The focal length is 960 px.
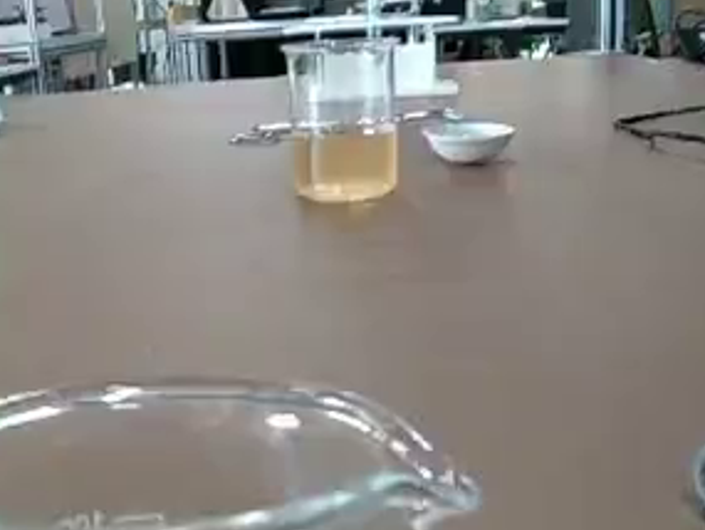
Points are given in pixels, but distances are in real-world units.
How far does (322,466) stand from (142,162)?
0.712 metres

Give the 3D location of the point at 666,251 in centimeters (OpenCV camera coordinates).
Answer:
(15.1, -0.7, 48.3)

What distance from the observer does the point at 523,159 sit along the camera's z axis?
75.2cm

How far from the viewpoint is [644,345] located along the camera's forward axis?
1.178 feet

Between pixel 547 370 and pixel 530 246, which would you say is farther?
pixel 530 246

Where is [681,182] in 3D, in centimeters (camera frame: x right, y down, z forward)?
(21.2, -5.4, 65.0)

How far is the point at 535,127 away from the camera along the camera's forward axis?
0.926 metres

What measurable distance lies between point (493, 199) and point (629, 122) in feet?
1.110

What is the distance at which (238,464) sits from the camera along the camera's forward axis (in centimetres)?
16.3

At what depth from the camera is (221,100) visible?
1373 millimetres

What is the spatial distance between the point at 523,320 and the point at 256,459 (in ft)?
0.793

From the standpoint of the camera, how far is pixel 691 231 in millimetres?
518

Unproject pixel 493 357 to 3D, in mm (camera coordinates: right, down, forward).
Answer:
(50, 33, 352)

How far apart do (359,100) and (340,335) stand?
0.273m

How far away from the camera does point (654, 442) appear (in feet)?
0.930

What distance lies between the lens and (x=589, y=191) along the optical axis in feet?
2.064

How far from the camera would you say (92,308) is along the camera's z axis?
0.425 meters

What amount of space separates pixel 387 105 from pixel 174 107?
758 millimetres

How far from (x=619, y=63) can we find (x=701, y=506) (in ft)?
4.606
